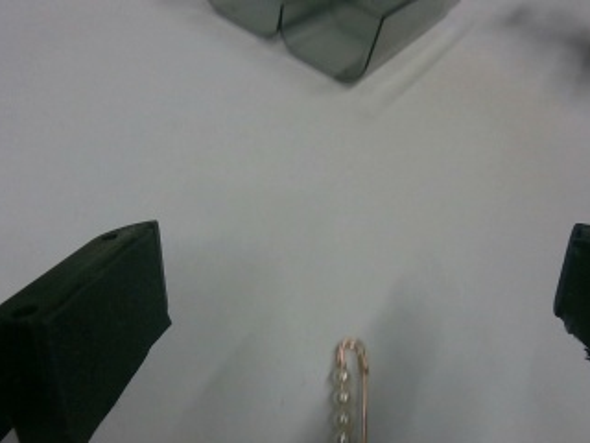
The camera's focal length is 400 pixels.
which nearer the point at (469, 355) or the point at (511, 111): the point at (469, 355)
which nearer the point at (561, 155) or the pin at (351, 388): the pin at (351, 388)
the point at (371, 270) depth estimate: 6.3 inches
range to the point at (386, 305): 5.9 inches
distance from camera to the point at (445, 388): 5.3 inches
